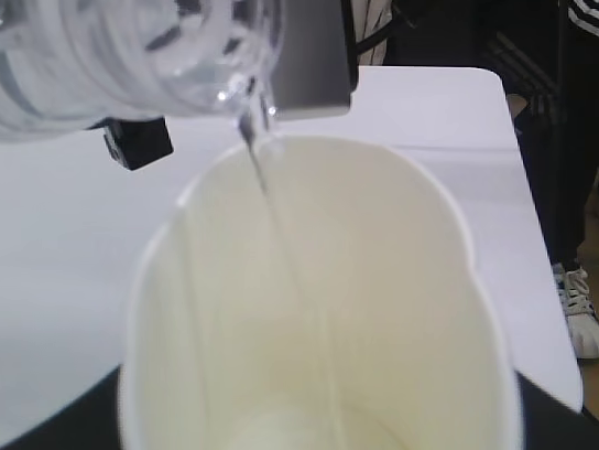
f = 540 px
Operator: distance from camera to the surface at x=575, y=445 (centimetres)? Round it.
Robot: about 7cm
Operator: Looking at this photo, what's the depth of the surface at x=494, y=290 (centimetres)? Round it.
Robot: about 30cm
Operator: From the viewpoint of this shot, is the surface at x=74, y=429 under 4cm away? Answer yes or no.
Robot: no
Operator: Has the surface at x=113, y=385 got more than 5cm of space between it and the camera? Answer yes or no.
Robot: yes
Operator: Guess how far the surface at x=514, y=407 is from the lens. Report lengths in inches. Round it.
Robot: about 3in
